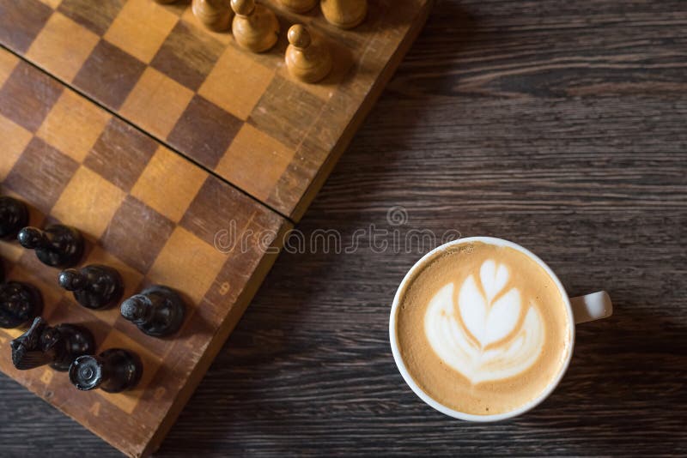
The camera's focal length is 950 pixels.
**From the coffee cup at pixel x=485, y=328, how far is the white ceramic cup at pixel x=571, y=305? A rough figure will do.**
approx. 45 mm

**How far does the black chess piece at pixel x=51, y=346 sit from the white pawn at pixel x=307, y=56? A rough figure will do.**
approx. 209 mm

**what is distance of the black chess piece at pixel x=51, y=346 to the camera
A rough figure will do.**
approx. 509 mm

**How wide is the black chess piece at pixel x=51, y=346, so I know how far to open the claw? A rough figure will do.**
approx. 27 mm

